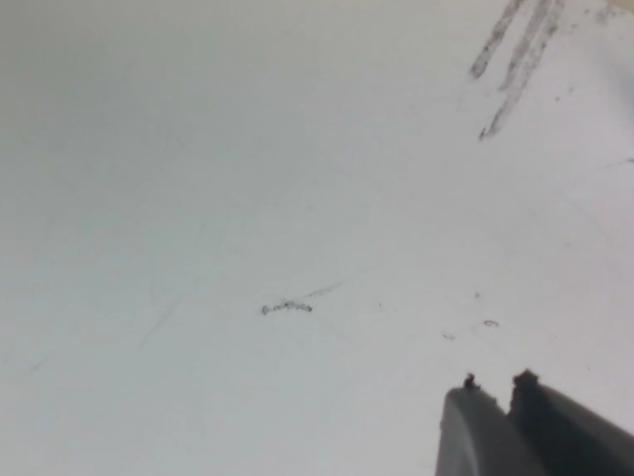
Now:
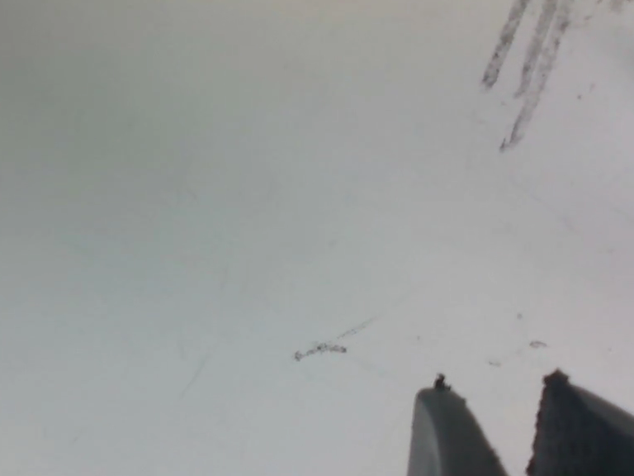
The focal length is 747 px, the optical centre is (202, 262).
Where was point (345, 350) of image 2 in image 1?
[311, 310]
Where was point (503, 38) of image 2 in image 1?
[495, 33]
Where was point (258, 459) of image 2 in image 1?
[214, 405]
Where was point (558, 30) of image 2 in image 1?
[546, 33]
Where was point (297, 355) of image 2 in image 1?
[264, 309]
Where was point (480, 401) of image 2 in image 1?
[434, 370]
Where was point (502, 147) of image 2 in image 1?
[481, 135]
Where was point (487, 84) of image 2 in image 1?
[474, 75]
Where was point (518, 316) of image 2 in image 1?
[476, 295]
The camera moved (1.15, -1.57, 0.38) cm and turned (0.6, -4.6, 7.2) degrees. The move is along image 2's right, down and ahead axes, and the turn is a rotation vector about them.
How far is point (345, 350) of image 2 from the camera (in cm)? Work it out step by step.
In image 1: (311, 310)
Lens distortion: small
Without the rotation = (311, 310) rotated by (-0.6, 4.6, -7.2) degrees = (379, 301)
Shift in y = 301 - 350 = -49 px
Pixels from centre = 301 - 262 = 39 px
Depth = (focal length * move down - pixels from centre * move ahead) / shift = (747 * (-1.57) - 39 * 0.38) / (-49) = (-1172.79 - 14.82) / (-49) = -1187.61 / (-49) = 24.2 cm
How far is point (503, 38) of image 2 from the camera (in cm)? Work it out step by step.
In image 1: (495, 33)
Lens distortion: small
Without the rotation = (495, 33) rotated by (-0.6, 4.6, -7.2) degrees = (533, -6)
Shift in y = -6 - 38 = -44 px
Pixels from centre = -6 - 262 = -268 px
Depth = (focal length * move down - pixels from centre * move ahead) / shift = (747 * (-1.57) - (-268) * 0.38) / (-44) = (-1172.79 - (-101.84)) / (-44) = -1070.95 / (-44) = 24.3 cm
